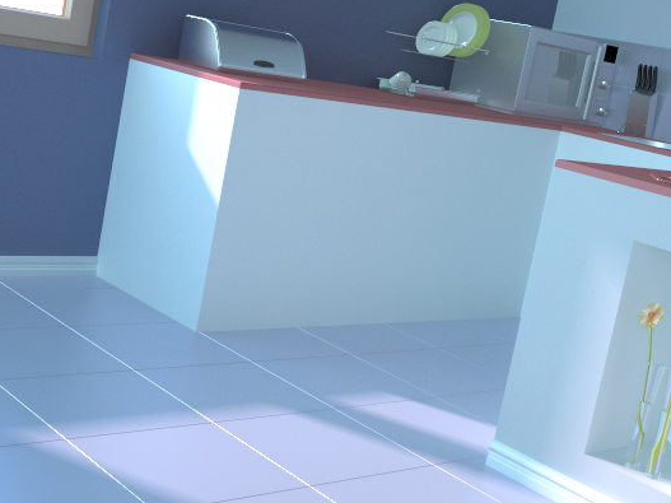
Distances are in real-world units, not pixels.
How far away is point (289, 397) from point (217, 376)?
0.68 ft

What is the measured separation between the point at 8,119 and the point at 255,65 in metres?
0.79

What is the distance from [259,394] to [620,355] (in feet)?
3.01

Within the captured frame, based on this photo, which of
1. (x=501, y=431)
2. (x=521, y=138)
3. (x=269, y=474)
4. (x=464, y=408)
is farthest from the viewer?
(x=521, y=138)

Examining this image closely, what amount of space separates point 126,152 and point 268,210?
1.85 feet

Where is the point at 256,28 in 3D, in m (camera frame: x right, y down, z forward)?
(-0.26, -0.73, 3.67)

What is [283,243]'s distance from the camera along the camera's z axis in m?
3.48

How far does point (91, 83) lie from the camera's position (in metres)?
3.56

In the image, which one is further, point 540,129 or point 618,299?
point 540,129

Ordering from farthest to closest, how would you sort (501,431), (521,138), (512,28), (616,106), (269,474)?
(616,106) → (512,28) → (521,138) → (501,431) → (269,474)

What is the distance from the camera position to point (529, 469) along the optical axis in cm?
265

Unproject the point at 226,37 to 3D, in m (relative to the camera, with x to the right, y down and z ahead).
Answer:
(-0.34, -0.67, 3.52)

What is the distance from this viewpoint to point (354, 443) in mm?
2708

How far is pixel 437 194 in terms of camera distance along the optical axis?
12.8 feet

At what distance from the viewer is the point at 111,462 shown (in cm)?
232

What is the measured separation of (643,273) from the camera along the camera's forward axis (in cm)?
253

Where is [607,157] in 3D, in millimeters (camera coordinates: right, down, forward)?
(987, -343, 4111)

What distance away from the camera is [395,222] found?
3.79 m

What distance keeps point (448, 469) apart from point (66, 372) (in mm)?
957

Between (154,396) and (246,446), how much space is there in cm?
32

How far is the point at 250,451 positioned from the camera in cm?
253

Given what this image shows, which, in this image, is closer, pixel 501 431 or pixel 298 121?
pixel 501 431

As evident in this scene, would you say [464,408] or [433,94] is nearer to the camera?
[464,408]
